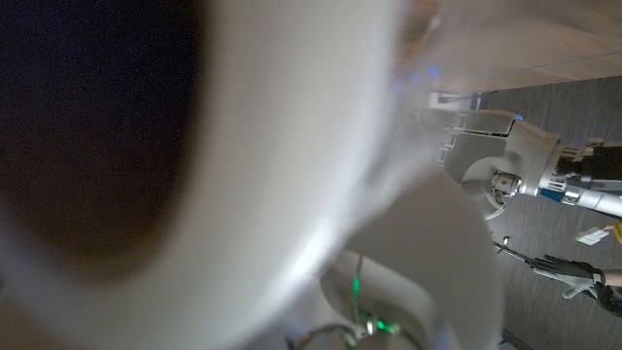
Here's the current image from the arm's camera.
<question>What's the camera depth reading for the spot at (x=522, y=64), in cm? Roughly is fine.</question>
<answer>39</answer>
<question>Camera-to-spot at (x=538, y=40) range, in cm? Roughly is fine.</question>
<answer>29</answer>
<question>Which is farther away in this picture, the spot at (x=483, y=22) or the spot at (x=474, y=51)?</question>
<answer>spot at (x=474, y=51)</answer>
<question>If I'm looking through this camera, how far away is the spot at (x=505, y=85), in cm? Roughly is fine.</question>
<answer>56</answer>
